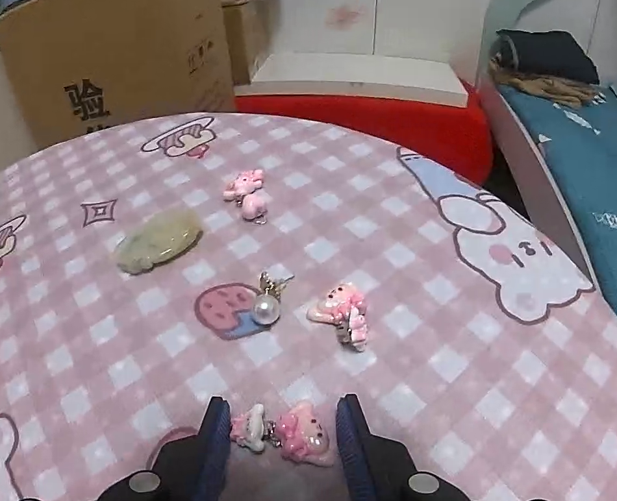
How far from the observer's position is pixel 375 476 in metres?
0.078

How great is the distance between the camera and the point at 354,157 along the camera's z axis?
22.9cm

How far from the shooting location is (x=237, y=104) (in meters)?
1.120

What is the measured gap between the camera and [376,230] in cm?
18.5

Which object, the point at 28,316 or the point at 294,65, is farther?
the point at 294,65

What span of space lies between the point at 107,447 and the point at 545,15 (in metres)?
1.576

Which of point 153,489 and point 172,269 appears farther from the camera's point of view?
point 172,269

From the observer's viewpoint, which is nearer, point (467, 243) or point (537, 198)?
point (467, 243)

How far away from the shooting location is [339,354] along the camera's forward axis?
0.140 metres

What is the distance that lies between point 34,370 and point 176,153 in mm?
159

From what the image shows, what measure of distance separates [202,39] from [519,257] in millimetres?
853

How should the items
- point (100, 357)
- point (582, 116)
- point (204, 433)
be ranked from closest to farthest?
point (204, 433)
point (100, 357)
point (582, 116)

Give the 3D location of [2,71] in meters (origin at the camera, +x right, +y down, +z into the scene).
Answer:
(-0.708, -0.465, 0.680)

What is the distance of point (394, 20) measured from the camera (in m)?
1.203

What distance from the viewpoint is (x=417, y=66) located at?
1.223 metres

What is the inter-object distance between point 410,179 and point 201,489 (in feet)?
0.604

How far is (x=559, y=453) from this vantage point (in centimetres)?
10.7

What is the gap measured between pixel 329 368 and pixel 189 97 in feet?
2.559

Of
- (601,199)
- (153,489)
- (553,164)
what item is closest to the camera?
(153,489)

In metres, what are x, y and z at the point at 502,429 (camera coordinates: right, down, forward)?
(0.068, 0.059, 0.116)

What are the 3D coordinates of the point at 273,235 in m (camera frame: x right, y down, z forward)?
(-0.016, -0.007, 0.184)

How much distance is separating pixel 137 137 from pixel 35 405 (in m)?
0.202

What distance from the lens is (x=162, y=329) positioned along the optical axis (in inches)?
5.90
